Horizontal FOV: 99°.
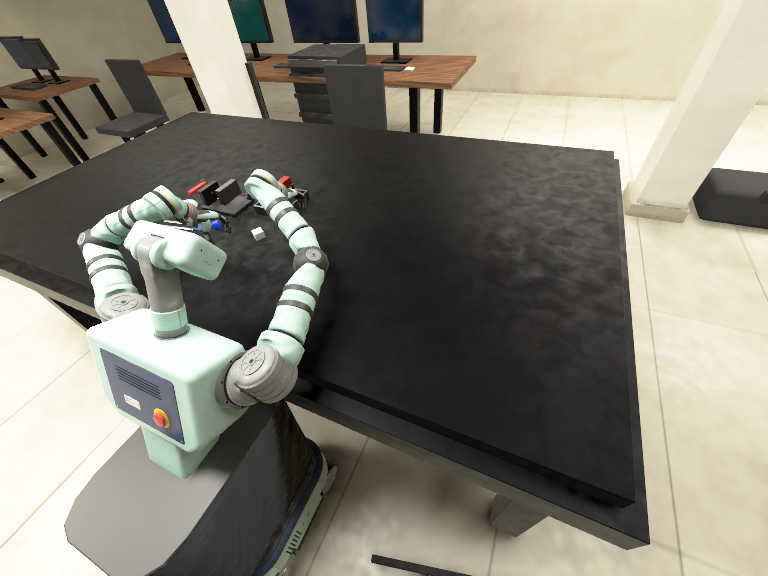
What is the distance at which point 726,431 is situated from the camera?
4.663 feet

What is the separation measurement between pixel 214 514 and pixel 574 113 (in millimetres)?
4922

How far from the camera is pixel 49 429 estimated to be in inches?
65.42

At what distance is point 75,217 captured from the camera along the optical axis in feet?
4.609

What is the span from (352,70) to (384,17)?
1.202m

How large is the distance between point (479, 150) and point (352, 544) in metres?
1.753

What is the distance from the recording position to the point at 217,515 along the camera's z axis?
78.6 cm

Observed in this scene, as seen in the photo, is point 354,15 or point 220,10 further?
point 354,15

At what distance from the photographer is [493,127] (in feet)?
12.594

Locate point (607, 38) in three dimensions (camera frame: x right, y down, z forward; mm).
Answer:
(2617, -2921, 3840)

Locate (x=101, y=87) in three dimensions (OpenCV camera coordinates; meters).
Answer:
(-4.223, -2.997, 4.902)

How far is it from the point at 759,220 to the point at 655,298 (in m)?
1.134

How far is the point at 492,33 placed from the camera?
13.891 feet

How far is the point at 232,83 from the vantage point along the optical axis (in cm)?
265.5

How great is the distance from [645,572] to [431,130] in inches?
157.70

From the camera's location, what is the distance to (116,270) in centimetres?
90.5

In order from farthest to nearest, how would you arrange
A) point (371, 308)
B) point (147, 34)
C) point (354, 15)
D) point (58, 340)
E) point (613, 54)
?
1. point (147, 34)
2. point (613, 54)
3. point (354, 15)
4. point (58, 340)
5. point (371, 308)

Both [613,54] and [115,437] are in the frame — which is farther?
[613,54]

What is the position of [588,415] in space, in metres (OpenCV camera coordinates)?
(0.424, 0.264, 0.680)

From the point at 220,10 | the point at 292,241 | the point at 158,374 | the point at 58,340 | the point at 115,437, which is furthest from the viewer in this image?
the point at 220,10

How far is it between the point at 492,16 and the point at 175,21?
366.2cm

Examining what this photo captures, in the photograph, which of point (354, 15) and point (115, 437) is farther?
point (354, 15)

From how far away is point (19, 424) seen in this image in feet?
5.554
